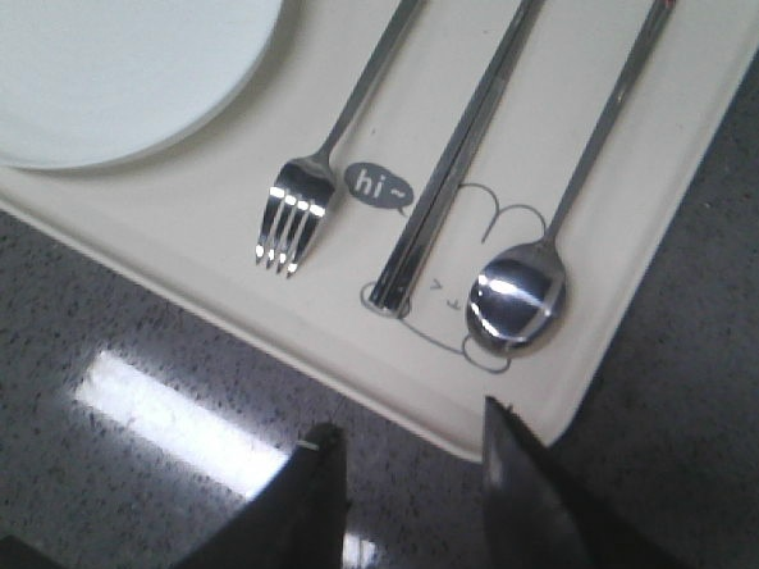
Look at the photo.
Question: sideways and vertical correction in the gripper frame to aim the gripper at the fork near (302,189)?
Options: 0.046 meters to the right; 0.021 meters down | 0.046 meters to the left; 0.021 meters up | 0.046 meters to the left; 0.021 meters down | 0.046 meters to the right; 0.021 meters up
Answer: 0.046 meters to the left; 0.021 meters up

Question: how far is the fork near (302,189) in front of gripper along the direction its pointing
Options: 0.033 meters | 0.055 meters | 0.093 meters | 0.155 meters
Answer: 0.155 meters

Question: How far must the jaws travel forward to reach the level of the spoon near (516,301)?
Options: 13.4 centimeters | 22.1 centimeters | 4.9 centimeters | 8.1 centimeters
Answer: 13.4 centimeters

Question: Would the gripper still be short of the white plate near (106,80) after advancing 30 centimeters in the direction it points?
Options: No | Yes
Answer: No

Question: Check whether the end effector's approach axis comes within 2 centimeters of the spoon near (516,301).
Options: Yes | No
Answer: No

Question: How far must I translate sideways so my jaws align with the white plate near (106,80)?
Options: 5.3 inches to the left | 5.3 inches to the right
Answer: 5.3 inches to the left

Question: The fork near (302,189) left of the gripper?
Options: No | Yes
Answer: Yes

